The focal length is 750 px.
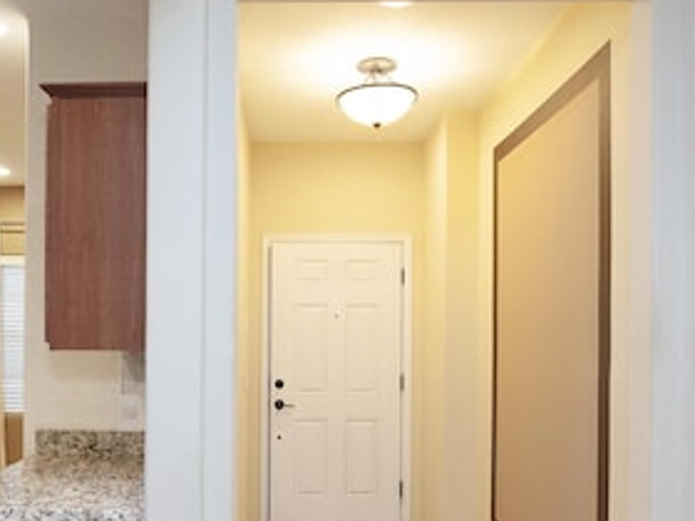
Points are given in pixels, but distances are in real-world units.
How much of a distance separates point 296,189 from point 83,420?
267 centimetres

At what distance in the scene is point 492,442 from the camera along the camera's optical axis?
414cm

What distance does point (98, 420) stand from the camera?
2774 millimetres

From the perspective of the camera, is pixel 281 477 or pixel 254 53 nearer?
pixel 254 53

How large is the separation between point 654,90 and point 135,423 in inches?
81.0

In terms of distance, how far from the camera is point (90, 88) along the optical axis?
2.37 metres

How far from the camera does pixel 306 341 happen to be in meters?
5.10

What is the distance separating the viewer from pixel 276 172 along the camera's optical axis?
16.7ft

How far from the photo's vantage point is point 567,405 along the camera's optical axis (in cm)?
303

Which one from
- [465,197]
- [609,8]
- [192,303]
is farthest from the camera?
[465,197]

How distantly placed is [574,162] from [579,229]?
27 centimetres

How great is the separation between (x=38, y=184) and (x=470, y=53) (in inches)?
77.6

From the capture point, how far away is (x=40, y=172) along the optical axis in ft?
9.31

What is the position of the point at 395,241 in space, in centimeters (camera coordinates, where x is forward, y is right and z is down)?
(518, 31, -11)

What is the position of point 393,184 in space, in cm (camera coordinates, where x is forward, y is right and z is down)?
(521, 29, -50)

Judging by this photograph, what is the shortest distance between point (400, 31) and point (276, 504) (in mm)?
3189

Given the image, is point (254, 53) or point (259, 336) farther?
point (259, 336)

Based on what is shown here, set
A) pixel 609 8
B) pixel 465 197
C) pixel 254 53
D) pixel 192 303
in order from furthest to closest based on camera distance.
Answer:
pixel 465 197 → pixel 254 53 → pixel 609 8 → pixel 192 303

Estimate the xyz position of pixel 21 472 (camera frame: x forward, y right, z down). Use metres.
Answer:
(2.48, -1.16, 0.75)

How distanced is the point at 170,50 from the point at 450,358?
9.30ft

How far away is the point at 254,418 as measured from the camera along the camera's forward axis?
488 centimetres

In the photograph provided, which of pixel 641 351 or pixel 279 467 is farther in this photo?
pixel 279 467

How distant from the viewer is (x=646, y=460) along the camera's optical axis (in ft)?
7.12
